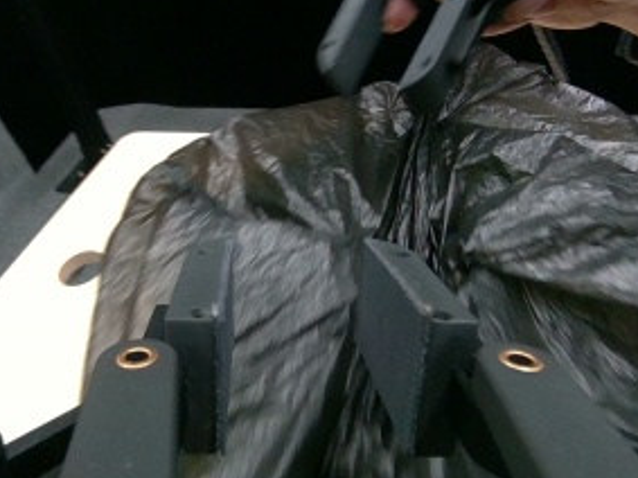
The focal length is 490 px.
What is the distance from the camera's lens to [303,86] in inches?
56.67

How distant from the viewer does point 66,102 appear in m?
1.486

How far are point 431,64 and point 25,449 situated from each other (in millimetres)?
178

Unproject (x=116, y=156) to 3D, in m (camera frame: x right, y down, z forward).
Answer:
(-0.267, -0.108, 0.616)

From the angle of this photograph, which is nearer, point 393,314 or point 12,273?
point 393,314

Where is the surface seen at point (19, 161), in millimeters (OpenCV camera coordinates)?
(-1226, -320, 1863)

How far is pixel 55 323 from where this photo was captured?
42.3cm

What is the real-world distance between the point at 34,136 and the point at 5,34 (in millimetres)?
308

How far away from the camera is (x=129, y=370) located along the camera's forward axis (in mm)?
62

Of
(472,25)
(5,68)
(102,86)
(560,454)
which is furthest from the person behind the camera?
(102,86)

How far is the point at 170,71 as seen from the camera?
1511mm

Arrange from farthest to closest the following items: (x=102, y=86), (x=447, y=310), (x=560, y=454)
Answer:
(x=102, y=86) > (x=447, y=310) > (x=560, y=454)

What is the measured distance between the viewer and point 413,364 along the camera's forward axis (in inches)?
3.18

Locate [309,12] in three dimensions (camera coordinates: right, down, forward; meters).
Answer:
(-0.027, -0.588, 1.283)

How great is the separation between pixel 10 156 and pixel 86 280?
6.000 feet

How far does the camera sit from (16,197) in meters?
1.688

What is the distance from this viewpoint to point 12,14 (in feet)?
4.181

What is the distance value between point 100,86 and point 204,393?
178.3 cm

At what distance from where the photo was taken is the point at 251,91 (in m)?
1.495

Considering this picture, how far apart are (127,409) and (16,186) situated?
2046 millimetres

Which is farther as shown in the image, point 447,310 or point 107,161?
point 107,161

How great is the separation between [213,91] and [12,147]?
1.063 metres
